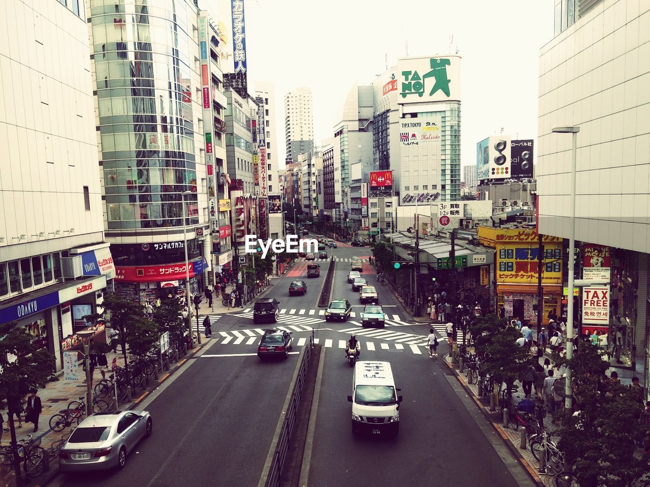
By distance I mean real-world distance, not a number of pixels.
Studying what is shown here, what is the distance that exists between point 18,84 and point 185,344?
17240 mm

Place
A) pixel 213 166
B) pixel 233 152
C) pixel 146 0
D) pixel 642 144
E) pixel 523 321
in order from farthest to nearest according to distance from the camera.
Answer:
pixel 233 152, pixel 213 166, pixel 146 0, pixel 523 321, pixel 642 144

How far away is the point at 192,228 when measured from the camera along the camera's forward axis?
178 ft

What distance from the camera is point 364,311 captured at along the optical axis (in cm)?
4131

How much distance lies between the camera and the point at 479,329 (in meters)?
21.5

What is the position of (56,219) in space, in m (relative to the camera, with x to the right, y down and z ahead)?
(-15.64, -1.37, 29.81)

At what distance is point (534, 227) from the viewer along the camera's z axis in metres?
40.4

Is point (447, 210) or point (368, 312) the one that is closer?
point (368, 312)

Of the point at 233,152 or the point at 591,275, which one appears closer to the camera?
the point at 591,275

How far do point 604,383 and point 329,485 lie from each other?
26.5ft

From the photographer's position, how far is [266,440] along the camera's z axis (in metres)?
18.0

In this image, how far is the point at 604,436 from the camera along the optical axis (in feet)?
35.8

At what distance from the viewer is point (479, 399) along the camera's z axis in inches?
880

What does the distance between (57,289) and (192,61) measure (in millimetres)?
37036

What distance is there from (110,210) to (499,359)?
41.5 meters

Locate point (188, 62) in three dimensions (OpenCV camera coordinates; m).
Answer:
(-14.75, -19.56, 55.22)

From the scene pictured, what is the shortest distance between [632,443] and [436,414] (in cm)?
1064

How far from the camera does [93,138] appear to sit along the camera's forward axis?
3553 centimetres

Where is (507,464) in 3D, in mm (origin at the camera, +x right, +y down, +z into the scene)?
(5639, 6866, 15875)

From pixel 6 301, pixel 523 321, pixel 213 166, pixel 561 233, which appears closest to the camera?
pixel 6 301

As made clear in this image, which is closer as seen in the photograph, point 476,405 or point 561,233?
point 476,405

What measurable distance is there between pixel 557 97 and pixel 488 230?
14264mm

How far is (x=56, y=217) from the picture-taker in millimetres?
29828
